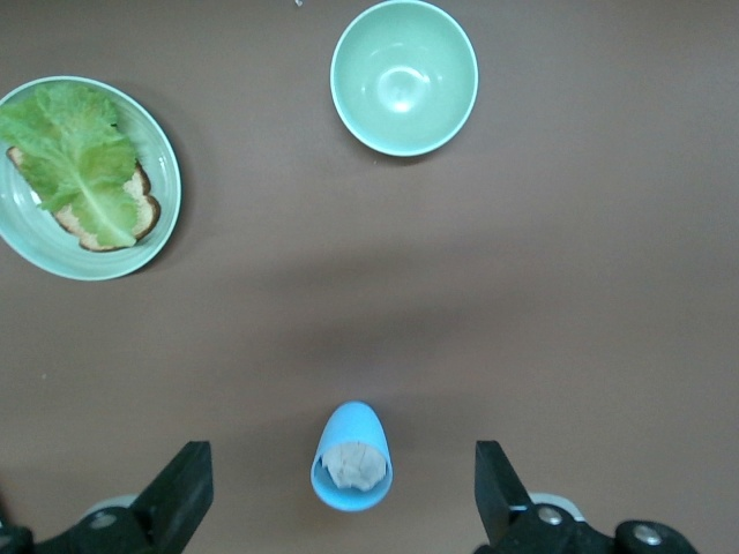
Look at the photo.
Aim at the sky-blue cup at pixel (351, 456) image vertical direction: down
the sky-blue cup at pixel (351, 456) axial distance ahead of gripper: 28.4cm
